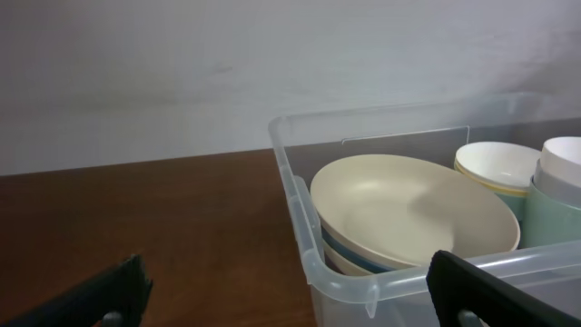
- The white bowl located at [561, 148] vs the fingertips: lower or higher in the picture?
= higher
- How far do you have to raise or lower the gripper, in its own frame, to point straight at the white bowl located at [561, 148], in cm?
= 3.5 down
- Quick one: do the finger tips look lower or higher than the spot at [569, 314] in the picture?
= higher
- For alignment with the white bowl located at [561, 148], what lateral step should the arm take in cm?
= 25.4 right
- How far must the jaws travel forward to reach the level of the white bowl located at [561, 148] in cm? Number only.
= 18.3
